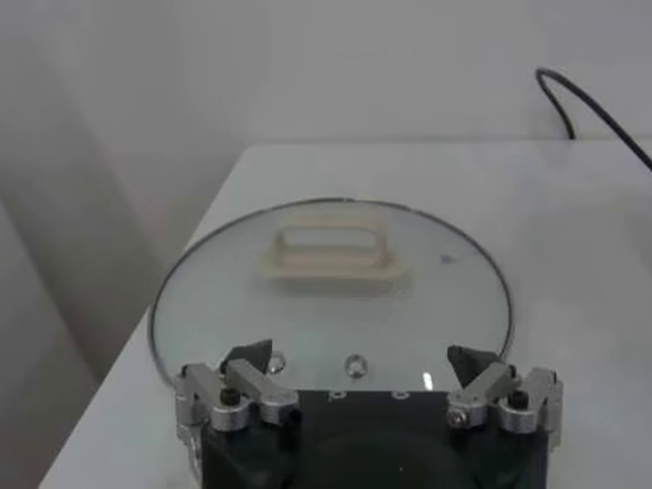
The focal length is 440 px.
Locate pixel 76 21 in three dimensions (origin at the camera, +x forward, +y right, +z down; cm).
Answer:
(56.6, -31.8, -28.3)

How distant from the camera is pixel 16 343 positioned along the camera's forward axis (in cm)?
55.9

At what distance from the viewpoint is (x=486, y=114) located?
22.81 inches

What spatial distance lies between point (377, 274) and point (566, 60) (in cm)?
41.8

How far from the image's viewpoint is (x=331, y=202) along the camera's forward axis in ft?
1.55

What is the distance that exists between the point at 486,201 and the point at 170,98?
1.441 ft

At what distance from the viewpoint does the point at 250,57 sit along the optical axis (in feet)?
1.87

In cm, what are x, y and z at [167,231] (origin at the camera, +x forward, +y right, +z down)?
(72.9, -26.0, -2.1)

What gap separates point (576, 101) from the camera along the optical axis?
22.15 inches

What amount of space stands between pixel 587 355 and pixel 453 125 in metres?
0.39

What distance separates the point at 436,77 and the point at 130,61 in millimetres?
401

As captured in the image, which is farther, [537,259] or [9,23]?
[9,23]

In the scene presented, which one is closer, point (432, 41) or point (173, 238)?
point (432, 41)

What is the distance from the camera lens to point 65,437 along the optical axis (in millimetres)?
638

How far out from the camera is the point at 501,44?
0.53 metres

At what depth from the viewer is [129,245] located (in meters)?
0.75

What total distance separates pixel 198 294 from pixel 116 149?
16.03 inches

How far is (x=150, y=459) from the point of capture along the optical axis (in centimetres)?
24.7

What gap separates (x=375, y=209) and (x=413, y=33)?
0.24m

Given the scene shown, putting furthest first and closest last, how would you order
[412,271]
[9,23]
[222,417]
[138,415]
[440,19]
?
[9,23] > [440,19] > [412,271] > [138,415] > [222,417]

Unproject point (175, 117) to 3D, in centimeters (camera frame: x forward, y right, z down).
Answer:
(62.4, -21.1, -17.8)

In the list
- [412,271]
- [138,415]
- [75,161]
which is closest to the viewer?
[138,415]
